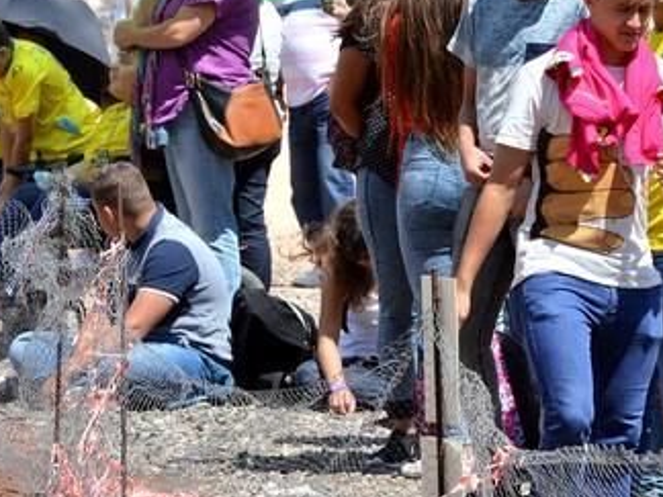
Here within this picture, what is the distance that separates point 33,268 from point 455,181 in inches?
83.8

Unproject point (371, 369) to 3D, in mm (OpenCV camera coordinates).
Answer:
(146, 443, 17111)

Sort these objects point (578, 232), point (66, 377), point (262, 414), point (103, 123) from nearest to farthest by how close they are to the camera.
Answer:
point (578, 232)
point (66, 377)
point (262, 414)
point (103, 123)

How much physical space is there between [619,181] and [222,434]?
438 cm

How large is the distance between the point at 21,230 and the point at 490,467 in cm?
725

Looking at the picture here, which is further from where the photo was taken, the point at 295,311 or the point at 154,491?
the point at 295,311

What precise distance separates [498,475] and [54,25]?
439 inches

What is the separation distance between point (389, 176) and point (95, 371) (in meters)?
1.98

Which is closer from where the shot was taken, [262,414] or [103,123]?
[262,414]

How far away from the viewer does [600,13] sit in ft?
37.6

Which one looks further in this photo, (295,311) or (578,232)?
(295,311)

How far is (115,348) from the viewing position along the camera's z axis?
1331cm

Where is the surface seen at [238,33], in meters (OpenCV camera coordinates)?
(-0.36, -0.82, 17.77)

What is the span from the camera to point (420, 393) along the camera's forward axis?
1217 cm

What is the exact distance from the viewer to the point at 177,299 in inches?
676

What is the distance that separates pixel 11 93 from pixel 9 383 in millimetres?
4891

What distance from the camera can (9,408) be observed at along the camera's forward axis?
1549 cm

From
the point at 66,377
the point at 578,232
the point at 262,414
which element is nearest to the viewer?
the point at 578,232

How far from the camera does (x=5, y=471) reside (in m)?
14.6

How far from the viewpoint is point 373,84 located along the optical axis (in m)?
14.9

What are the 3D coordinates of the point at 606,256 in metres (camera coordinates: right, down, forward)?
(0.67, 0.02, 11.32)

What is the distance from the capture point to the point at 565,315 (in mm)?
11155

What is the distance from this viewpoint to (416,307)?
563 inches
